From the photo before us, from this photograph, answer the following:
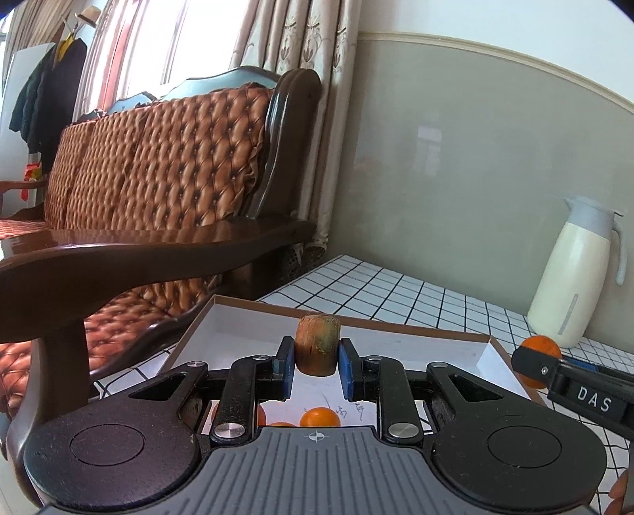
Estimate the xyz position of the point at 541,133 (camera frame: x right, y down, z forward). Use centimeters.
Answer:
(46.8, -29.4, 43.5)

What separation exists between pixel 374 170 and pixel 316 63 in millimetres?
289

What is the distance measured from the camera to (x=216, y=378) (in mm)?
89

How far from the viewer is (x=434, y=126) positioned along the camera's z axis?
1.781 ft

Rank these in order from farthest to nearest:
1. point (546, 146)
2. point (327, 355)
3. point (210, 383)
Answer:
point (546, 146), point (327, 355), point (210, 383)

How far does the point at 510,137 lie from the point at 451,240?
0.267m

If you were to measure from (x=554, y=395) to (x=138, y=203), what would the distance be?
83.9cm

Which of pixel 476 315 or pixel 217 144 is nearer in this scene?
pixel 476 315

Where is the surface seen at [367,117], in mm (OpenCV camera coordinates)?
(113, -354, 600)

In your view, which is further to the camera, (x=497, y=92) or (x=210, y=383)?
(x=497, y=92)

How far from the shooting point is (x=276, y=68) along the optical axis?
581mm

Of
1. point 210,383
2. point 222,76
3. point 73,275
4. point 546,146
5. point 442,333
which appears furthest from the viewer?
point 222,76

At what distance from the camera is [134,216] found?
2.148 ft

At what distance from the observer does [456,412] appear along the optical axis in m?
0.064

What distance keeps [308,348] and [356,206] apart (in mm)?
575

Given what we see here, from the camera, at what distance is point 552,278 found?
0.408 meters

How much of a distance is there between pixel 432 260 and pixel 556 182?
0.338 meters

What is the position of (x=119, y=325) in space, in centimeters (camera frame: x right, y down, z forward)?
(-39.3, 10.4, 48.7)

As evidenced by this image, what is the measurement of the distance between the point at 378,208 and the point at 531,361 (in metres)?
0.529

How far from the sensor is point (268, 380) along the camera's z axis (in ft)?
0.310

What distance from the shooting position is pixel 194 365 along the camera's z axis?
0.091 meters

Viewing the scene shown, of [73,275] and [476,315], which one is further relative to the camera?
[476,315]

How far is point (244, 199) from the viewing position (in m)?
0.546
